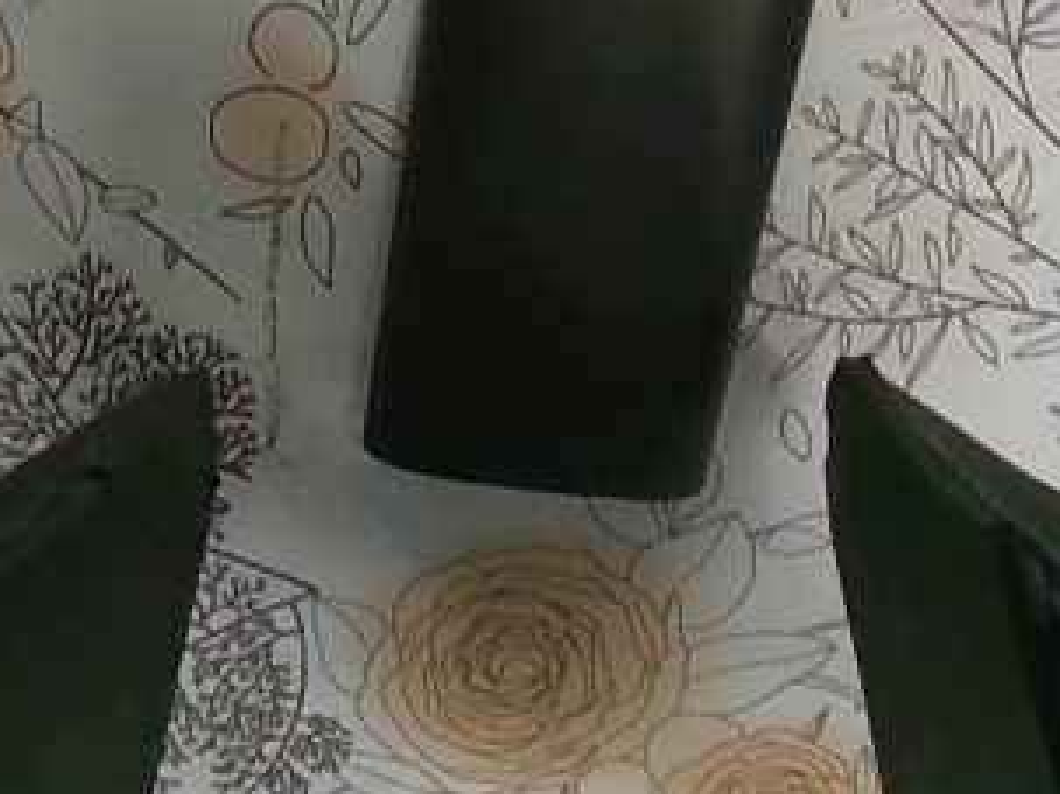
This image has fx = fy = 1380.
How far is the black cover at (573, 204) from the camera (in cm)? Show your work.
Actual size ≈ 3.8 cm
Opposite edges: (405, 172), (755, 240)
Size in pixels = √((755 − 405)² + (240 − 172)²) = 357 px
Distance = focal length × actual size ÷ size in pixels = 1380 × 3.8 ÷ 357 = 14.7 cm
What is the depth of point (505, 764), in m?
0.182
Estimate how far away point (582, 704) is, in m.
0.179
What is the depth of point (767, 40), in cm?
14.1
